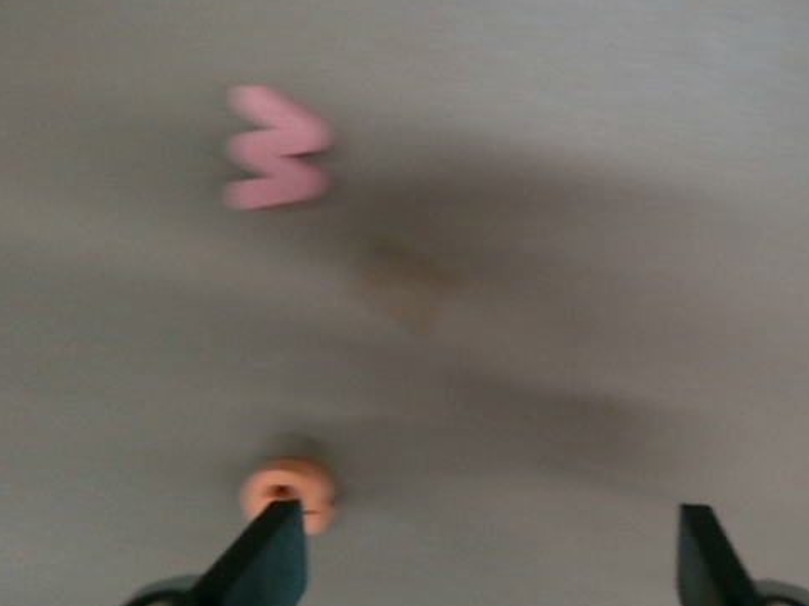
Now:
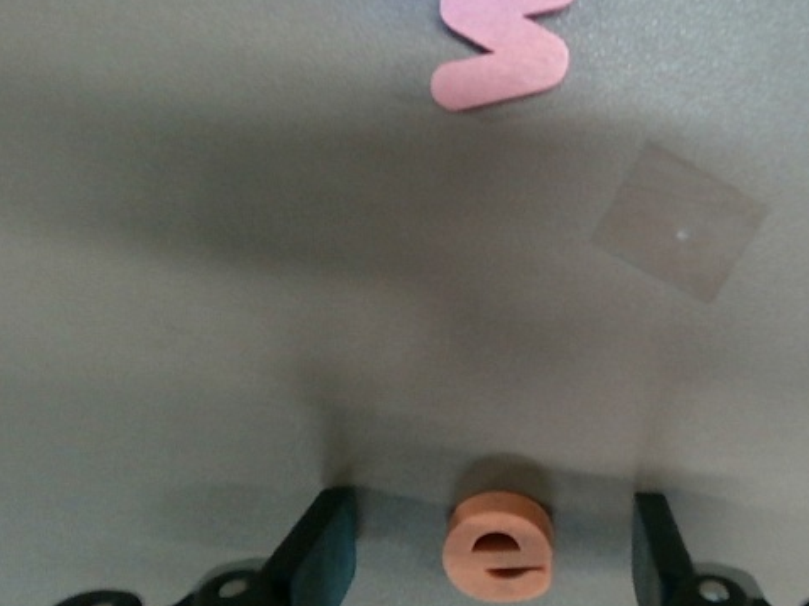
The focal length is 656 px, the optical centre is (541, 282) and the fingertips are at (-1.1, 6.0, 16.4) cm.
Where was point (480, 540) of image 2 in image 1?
[265, 489]
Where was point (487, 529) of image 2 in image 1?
[270, 480]
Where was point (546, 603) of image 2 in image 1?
[328, 539]
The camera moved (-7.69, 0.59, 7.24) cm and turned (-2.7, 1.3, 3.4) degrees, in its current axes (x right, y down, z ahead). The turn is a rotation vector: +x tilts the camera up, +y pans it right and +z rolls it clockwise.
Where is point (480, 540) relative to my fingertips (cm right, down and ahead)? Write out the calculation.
Same point in image 1: (265, 489)
Lens distortion: small
With the camera's turn undone = (265, 489) rotated by (2.7, -1.3, -3.4) degrees = (263, 474)
Shift in x = 263 − 480 = -217 px
Pixels from centre = 263 − 541 = -278 px
Depth = (focal length × move right − pixels from centre × move ahead) ÷ shift = (656 × (-7.69) − (-278) × 7.24) ÷ (-217) = (-5044.64 − (-2012.72)) ÷ (-217) = -3031.92 ÷ (-217) = 14.0 cm
Right of the camera = (x − centre x) × depth ÷ focal length = (480 − 541) × 14.0 ÷ 656 = -1.3 cm
Down from the camera = (y − centre y) × depth ÷ focal length = (540 − 282) × 14.0 ÷ 656 = 5.5 cm
Offset = (right, down, depth) − fingertips = (-1.3, 5.5, 14.0) − (-1.1, 6.0, 16.4) = (-0.2, -0.5, -2.4) cm
Would the fingertips close on that exact spot? yes
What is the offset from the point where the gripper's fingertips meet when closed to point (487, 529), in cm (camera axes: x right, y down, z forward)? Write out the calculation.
Same point in image 1: (270, 480)
Lens distortion: small
With the camera's turn undone = (270, 480) rotated by (2.7, -1.3, -3.4) degrees = (268, 464)
Shift in x = 268 − 487 = -219 px
Pixels from centre = 268 − 541 = -273 px
Depth = (focal length × move right − pixels from centre × move ahead) ÷ shift = (656 × (-7.69) − (-273) × 7.24) ÷ (-219) = (-5044.64 − (-1976.52)) ÷ (-219) = -3068.12 ÷ (-219) = 14.0 cm
Right of the camera = (x − centre x) × depth ÷ focal length = (487 − 541) × 14.0 ÷ 656 = -1.2 cm
Down from the camera = (y − centre y) × depth ÷ focal length = (529 − 282) × 14.0 ÷ 656 = 5.3 cm
Offset = (right, down, depth) − fingertips = (-1.2, 5.3, 14.0) − (-1.1, 6.0, 16.4) = (-0.1, -0.7, -2.4) cm
Would the fingertips close on that exact spot? yes
